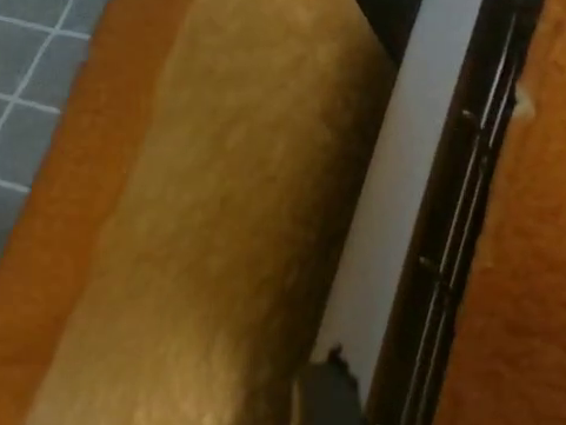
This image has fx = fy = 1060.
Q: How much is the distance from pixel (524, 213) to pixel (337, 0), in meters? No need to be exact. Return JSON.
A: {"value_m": 0.08}
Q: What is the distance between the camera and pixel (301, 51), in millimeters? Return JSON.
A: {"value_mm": 193}
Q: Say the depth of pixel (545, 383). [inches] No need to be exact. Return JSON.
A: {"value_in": 5}
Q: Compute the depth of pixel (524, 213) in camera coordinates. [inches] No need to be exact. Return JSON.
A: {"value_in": 6}
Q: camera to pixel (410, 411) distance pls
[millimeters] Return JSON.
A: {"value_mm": 189}
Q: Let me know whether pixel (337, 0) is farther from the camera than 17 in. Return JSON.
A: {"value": false}
